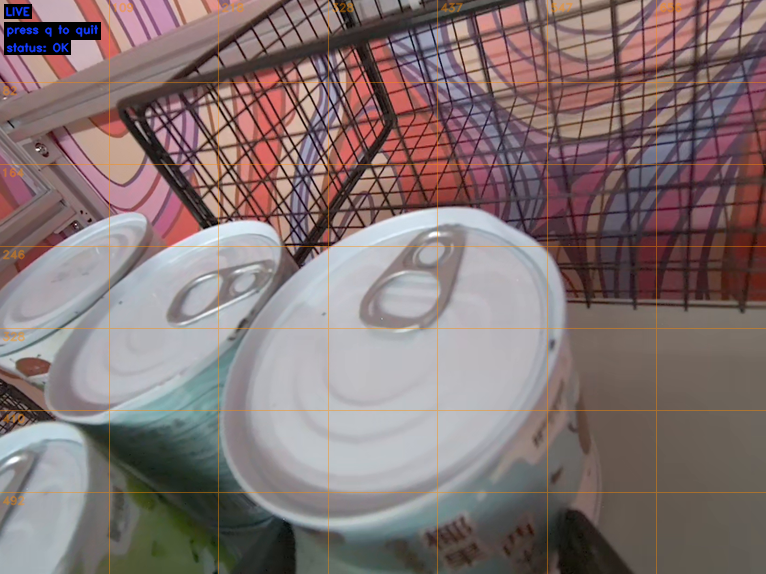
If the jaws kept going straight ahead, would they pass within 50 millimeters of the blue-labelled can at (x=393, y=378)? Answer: Yes
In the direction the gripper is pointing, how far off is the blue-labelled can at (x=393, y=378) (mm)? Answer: 10
